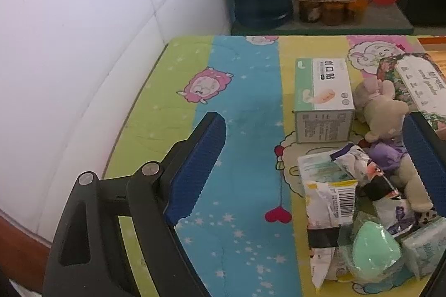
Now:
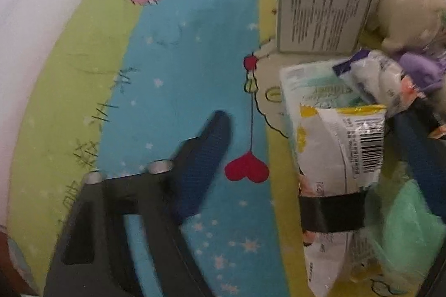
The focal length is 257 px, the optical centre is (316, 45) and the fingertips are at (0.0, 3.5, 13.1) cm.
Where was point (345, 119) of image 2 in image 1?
[332, 189]
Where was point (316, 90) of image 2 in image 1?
[320, 170]
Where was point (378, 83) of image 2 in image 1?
[354, 167]
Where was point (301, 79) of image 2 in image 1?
[311, 163]
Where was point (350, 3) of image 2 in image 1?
[340, 115]
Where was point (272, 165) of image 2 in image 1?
[294, 213]
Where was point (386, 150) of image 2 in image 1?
[356, 205]
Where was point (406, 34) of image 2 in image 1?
[380, 131]
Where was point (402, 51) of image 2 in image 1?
[377, 142]
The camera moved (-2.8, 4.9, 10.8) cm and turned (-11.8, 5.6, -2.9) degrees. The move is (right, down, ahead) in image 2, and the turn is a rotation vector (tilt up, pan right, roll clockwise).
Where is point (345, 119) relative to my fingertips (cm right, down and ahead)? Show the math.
Match in image 1: (332, 189)
Lens distortion: large, but it mostly cancels out here
Corrected for the turn = (332, 189) rotated by (11.8, -5.6, 2.9) degrees = (301, 126)
Parallax in x = 301 − 345 = -44 px
Pixels from centre = 301 − 316 = -15 px
Depth = (focal length × move right − pixels from centre × move ahead) / parallax = (257 × (-2.8) − (-15) × 10.8) / (-44) = (-719.6 − (-162)) / (-44) = -557.6 / (-44) = 12.7 cm
Right of the camera ≈ 1.5 cm
Down from the camera ≈ 3.8 cm
From the fingertips = (right, down, depth) − fingertips = (1.5, 3.8, 12.7) − (0.0, 3.5, 13.1) = (1.5, 0.3, -0.4) cm
Would the fingertips close on that exact spot? yes
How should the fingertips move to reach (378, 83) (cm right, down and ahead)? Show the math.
Match in image 1: (354, 167)
Lens distortion: large, but it mostly cancels out here
Corrected for the turn = (354, 167) rotated by (11.8, -5.6, 2.9) degrees = (322, 107)
Parallax in x = 322 − 378 = -56 px
Pixels from centre = 322 − 316 = 6 px
Depth = (focal length × move right − pixels from centre × move ahead) / parallax = (257 × (-2.8) − 6 × 10.8) / (-56) = (-719.6 − 64.8) / (-56) = -784.4 / (-56) = 14.0 cm
Right of the camera = (x − centre x) × depth / focal length = (378 − 316) × 14.0 / 257 = 3.4 cm
Down from the camera = (y − centre y) × depth / focal length = (83 − 45) × 14.0 / 257 = 2.1 cm
From the fingertips = (right, down, depth) − fingertips = (3.4, 2.1, 14.0) − (0.0, 3.5, 13.1) = (3.4, -1.4, 0.9) cm
Would the fingertips close on that exact spot? maybe
